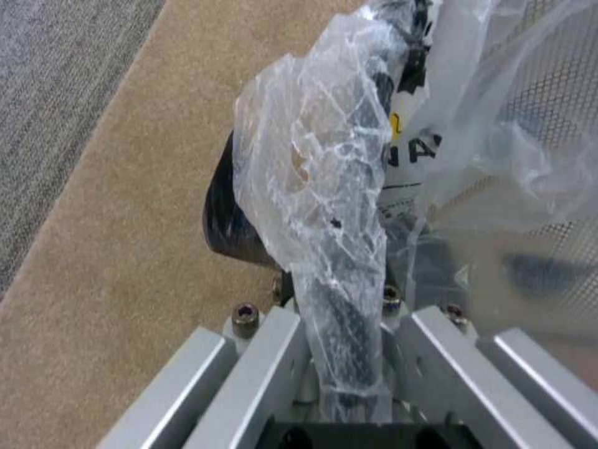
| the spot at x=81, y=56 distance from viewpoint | 425 mm |
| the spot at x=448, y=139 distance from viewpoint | 169 mm |
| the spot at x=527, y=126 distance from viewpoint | 183 mm |
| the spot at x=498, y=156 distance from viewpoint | 190 mm |
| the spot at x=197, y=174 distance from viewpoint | 406 mm |
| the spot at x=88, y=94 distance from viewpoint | 414 mm |
